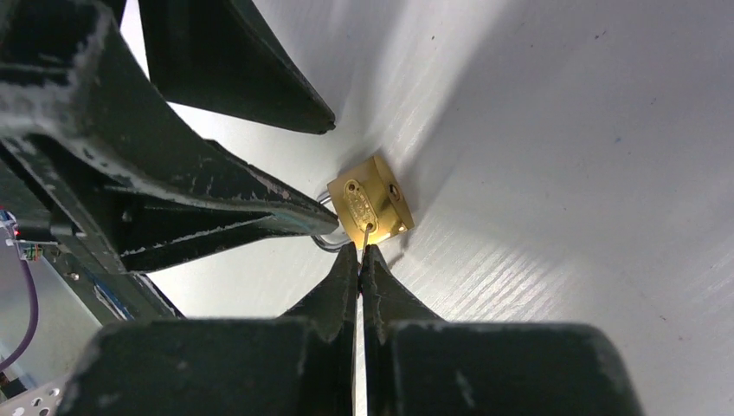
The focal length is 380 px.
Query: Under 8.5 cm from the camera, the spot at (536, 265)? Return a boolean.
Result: False
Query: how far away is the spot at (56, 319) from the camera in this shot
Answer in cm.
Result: Roughly 45 cm.
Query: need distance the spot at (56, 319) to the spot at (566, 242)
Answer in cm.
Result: Just about 57 cm.
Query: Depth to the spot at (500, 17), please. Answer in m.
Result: The camera is 0.13 m from the spot at (500, 17).
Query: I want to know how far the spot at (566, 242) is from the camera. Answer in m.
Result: It's 0.14 m away.
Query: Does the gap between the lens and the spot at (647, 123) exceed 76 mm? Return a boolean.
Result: True
